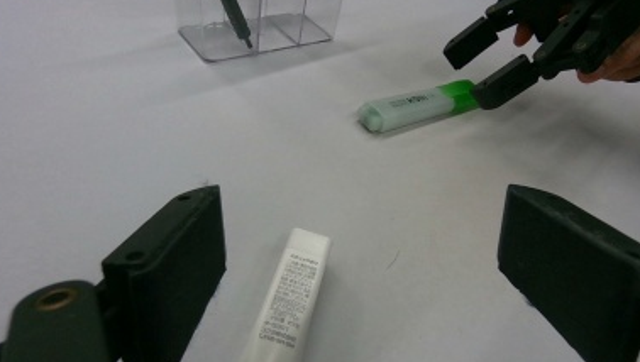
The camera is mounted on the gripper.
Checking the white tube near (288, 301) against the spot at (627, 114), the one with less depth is the white tube near (288, 301).
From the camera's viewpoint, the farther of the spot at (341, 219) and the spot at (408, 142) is the spot at (408, 142).
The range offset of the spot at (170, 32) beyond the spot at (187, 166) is 9.3cm.
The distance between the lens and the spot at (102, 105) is 22.8cm.
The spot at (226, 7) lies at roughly 25.7cm from the camera.
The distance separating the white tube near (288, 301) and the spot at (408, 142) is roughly 15.6cm.
